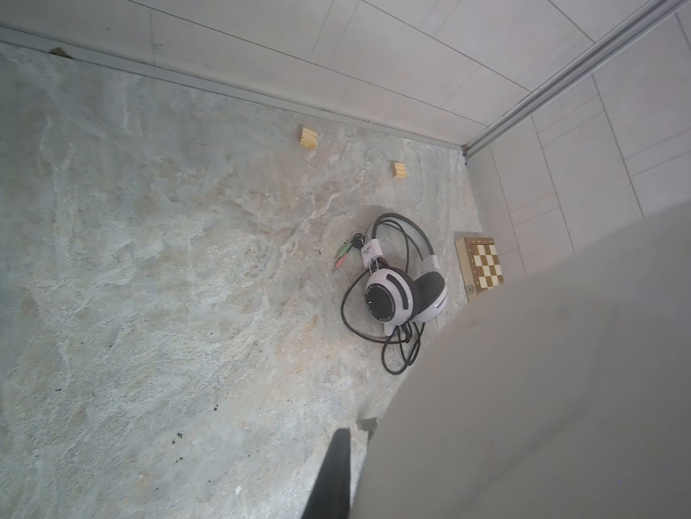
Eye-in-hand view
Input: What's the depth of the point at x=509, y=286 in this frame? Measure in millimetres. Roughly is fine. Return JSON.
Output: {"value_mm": 72}
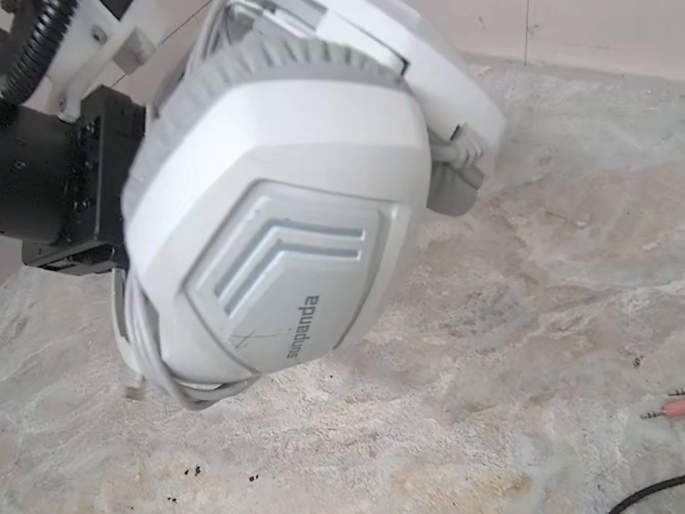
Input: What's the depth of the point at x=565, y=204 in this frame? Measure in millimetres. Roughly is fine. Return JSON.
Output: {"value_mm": 470}
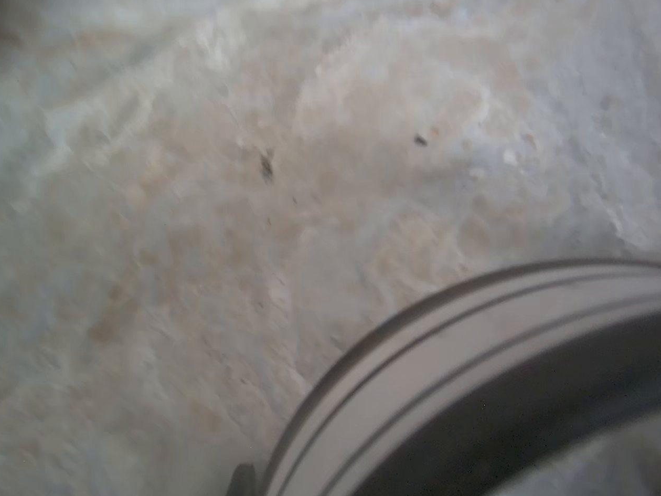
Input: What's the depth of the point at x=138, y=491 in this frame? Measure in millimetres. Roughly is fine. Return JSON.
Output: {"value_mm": 81}
